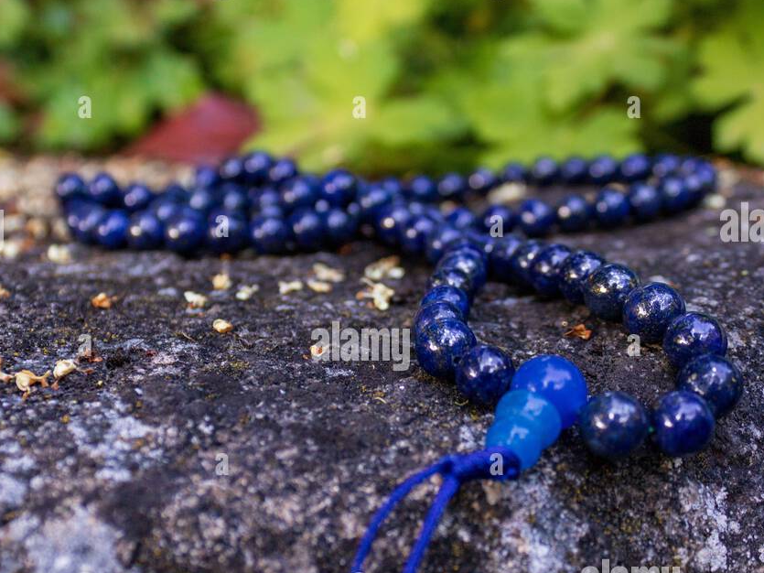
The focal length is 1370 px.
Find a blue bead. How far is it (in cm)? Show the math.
Position in the image: (554, 383)
Edges: (522, 362), (583, 405)
Apparent size = sqrt((583 - 522)**2 + (405 - 362)**2) = 75 px
True size ~ 1.0 cm
Depth = focal length * true size / apparent size = 1370 * 1.0 / 75 = 18.3 cm
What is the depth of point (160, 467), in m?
0.187
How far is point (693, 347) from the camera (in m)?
0.204
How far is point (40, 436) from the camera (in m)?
0.190
